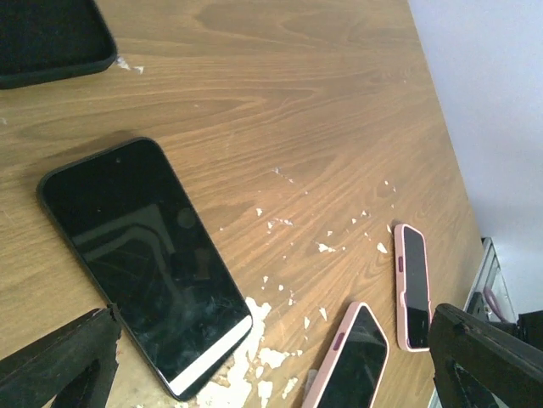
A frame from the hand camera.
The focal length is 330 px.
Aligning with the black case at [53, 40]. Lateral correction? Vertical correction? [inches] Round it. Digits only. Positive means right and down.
-5, -3
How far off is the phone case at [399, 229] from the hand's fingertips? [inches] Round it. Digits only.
14
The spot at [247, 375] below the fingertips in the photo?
yes
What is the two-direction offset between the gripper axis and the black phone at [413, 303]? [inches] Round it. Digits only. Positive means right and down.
7, 8
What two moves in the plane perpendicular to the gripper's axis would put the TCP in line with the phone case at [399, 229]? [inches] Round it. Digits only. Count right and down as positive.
6, 5
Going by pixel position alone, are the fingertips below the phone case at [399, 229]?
yes
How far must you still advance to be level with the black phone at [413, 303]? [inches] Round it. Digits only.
9
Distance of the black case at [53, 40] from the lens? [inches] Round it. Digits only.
7
